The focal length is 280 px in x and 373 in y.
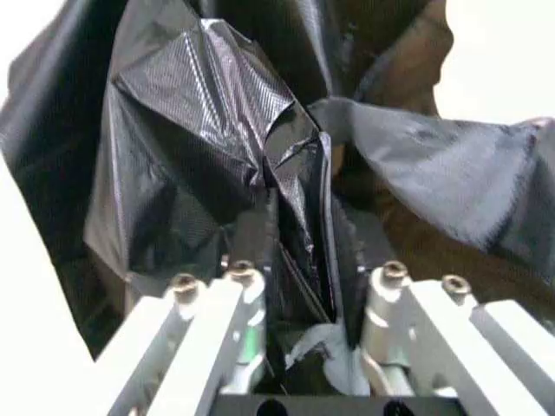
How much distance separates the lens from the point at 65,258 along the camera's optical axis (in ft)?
0.708

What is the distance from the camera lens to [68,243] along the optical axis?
21.5 cm

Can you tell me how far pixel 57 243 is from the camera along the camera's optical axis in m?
0.208

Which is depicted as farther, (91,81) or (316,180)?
(91,81)

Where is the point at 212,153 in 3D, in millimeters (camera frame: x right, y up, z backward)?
(-30, 19, -127)

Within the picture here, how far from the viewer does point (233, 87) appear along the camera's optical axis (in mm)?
131

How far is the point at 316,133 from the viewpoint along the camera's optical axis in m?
0.132

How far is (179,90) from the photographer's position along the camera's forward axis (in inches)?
5.07

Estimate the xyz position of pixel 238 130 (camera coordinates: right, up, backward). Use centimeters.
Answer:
(-1.8, 2.7, -12.9)

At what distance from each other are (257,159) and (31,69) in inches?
6.61

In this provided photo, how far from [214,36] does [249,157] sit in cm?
4.7

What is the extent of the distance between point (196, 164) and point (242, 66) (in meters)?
0.041

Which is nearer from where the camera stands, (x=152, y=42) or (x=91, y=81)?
(x=152, y=42)

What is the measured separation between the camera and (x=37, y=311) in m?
0.288

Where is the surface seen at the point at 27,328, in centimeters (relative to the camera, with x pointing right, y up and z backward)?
(-26.3, -9.4, -28.9)

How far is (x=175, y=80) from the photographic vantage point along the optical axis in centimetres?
12.9

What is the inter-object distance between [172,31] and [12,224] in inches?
9.20

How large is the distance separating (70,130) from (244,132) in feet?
0.499

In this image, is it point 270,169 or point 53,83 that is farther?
point 53,83

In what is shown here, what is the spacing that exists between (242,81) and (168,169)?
0.046 m

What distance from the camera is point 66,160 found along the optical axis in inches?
7.89
